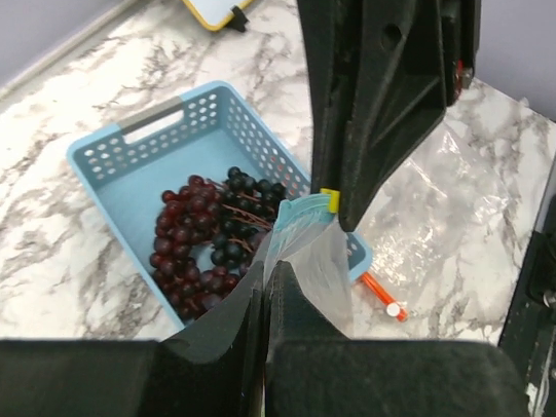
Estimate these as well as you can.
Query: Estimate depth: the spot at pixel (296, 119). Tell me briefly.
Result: Around 61.0 centimeters.
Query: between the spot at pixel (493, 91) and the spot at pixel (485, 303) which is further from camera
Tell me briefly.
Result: Looks like the spot at pixel (493, 91).
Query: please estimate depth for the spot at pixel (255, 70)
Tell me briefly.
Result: About 64.3 centimeters from the camera.
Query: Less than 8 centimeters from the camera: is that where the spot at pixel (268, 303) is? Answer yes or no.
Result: No.
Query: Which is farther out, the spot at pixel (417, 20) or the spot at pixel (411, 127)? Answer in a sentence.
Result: The spot at pixel (411, 127) sits farther back.
